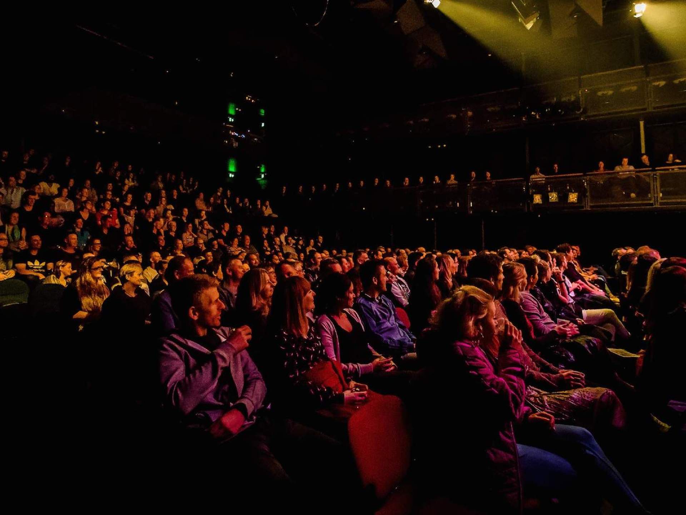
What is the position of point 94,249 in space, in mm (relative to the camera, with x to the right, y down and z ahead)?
(-4629, -150, 7477)

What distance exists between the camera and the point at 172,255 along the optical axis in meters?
7.81

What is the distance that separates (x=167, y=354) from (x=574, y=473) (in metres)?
2.03

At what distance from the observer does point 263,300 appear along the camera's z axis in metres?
3.11

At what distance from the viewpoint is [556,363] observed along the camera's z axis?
10.9ft

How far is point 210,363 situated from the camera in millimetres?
1931

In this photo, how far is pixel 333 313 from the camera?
3.01m

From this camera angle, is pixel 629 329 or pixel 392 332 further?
pixel 629 329

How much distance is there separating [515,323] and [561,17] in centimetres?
720

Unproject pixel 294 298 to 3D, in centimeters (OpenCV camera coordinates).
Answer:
(-28, 24, 235)

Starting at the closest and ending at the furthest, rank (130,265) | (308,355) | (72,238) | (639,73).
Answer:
1. (308,355)
2. (130,265)
3. (72,238)
4. (639,73)

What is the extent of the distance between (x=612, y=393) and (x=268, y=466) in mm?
2143

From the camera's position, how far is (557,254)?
23.4 feet

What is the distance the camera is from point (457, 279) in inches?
234

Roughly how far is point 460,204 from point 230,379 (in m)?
12.1

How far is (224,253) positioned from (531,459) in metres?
6.45

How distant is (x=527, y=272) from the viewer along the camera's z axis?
4223 mm

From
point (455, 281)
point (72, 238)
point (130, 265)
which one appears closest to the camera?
point (130, 265)

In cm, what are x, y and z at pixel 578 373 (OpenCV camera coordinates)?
(165, 81, 282)

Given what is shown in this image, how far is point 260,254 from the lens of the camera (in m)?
12.5

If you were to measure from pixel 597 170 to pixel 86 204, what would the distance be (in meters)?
14.1

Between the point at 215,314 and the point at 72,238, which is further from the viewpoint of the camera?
the point at 72,238

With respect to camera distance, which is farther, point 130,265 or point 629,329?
point 629,329
